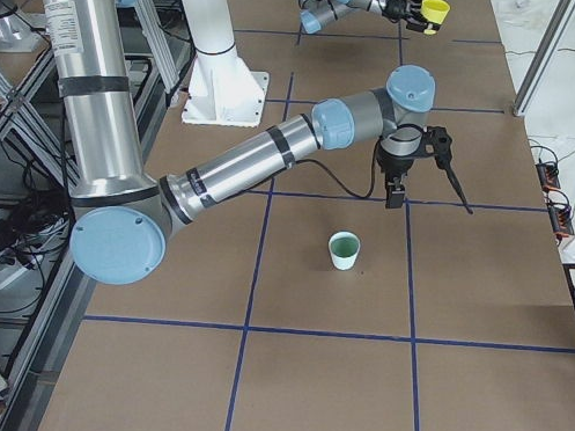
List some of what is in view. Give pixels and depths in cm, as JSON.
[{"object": "orange black connector strip", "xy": [548, 174], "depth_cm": 138.2}]
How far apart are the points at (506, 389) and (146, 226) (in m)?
0.827
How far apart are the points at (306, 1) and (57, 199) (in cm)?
151.6
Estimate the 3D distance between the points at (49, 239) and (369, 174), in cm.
159.2
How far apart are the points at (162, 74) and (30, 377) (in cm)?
136.4
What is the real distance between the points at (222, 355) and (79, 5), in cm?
74.6
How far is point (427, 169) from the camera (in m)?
1.304
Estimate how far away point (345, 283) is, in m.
1.089
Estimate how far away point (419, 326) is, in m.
1.029
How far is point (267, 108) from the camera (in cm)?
145.9
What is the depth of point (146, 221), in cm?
58.2
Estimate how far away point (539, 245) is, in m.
1.154
